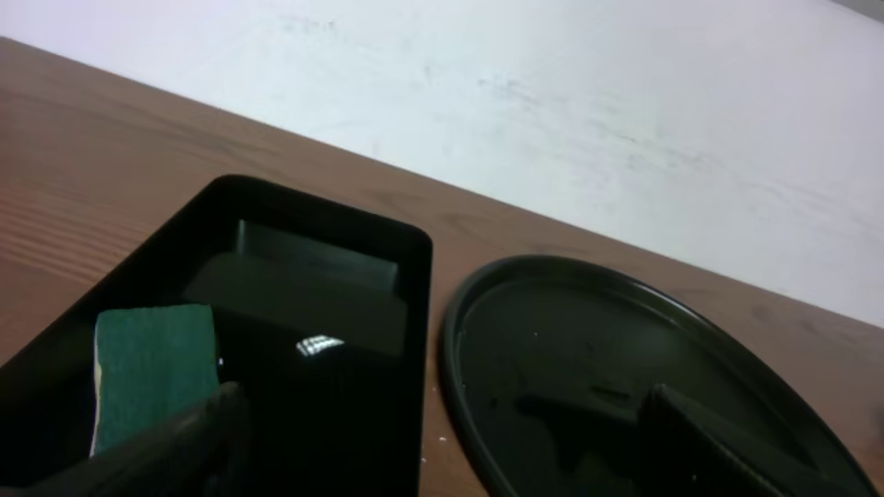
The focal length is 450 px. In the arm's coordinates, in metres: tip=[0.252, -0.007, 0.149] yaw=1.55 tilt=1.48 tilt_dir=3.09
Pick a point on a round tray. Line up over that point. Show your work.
Round tray: at (567, 336)
Going straight down, the gripper lands: below the picture
Gap right in the picture ~ 0.174 m
Gap up in the picture ~ 0.247 m
Picture right, in the arm's axes = (cos(yaw), sin(yaw)) = (cos(1.55), sin(1.55)) = (0.021, 1.000)
Picture up, in the arm's axes = (-sin(yaw), cos(yaw)) = (-1.000, 0.021)
Move = gap right * picture right + gap up * picture up = 0.174 * (0.021, 1.000) + 0.247 * (-1.000, 0.021) = (-0.243, 0.179) m
New position = tip + move = (0.252, -0.007) + (-0.243, 0.179) = (0.009, 0.172) m
Length of the move = sqrt((-0.243)**2 + 0.179**2) = 0.302 m
Lined up to begin with (within 0.02 m)? 0.302 >= 0.02, so no
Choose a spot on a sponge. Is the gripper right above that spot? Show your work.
Sponge: at (155, 343)
Going straight down, the gripper lands: below the picture
Gap right in the picture ~ -0.114 m
Gap up in the picture ~ 0.109 m
Picture right, in the arm's axes = (cos(yaw), sin(yaw)) = (cos(1.55), sin(1.55)) = (0.021, 1.000)
Picture up, in the arm's axes = (-sin(yaw), cos(yaw)) = (-1.000, 0.021)
Move = gap right * picture right + gap up * picture up = -0.114 * (0.021, 1.000) + 0.109 * (-1.000, 0.021) = (-0.111, -0.112) m
New position = tip + move = (0.252, -0.007) + (-0.111, -0.112) = (0.141, -0.119) m
Length of the move = sqrt((-0.111)**2 + (-0.112)**2) = 0.158 m
Lined up (within 0.02 m)? 0.158 >= 0.02, so no
